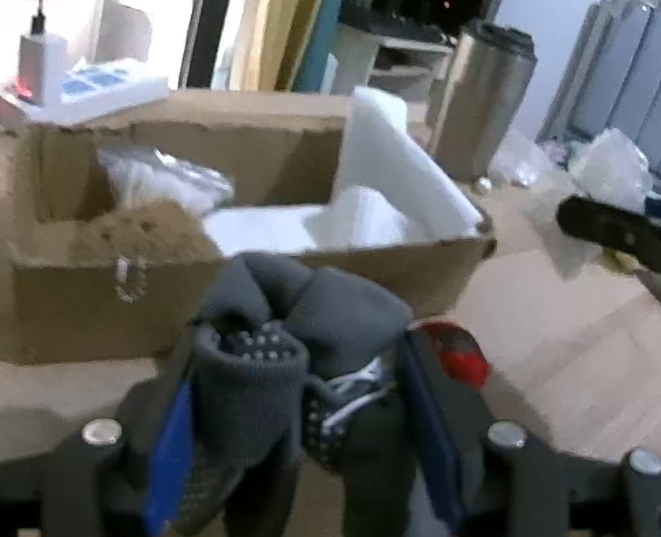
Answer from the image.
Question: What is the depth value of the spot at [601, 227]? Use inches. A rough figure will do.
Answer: About 7in.

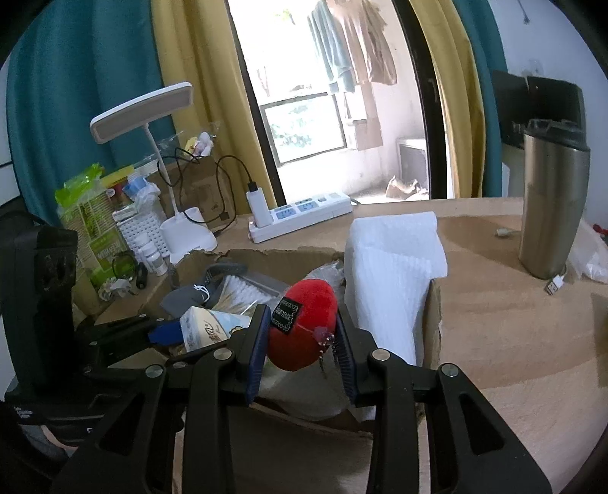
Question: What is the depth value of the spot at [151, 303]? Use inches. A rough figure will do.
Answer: About 8in.

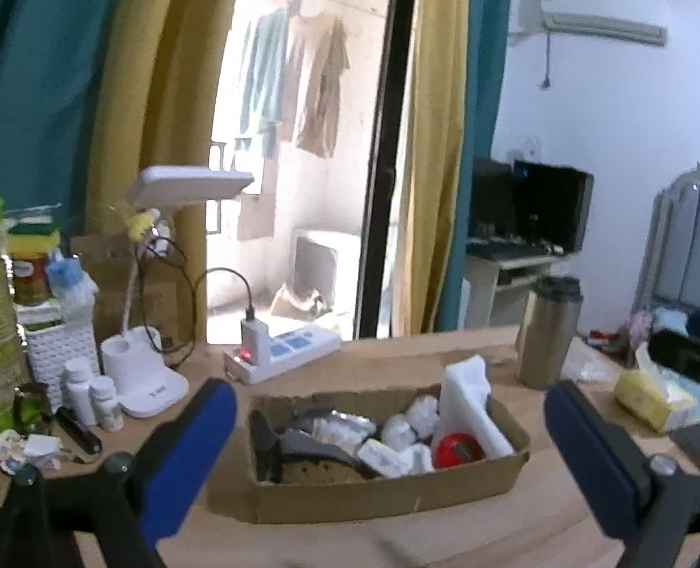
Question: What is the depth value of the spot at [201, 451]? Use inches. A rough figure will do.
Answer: About 4in.

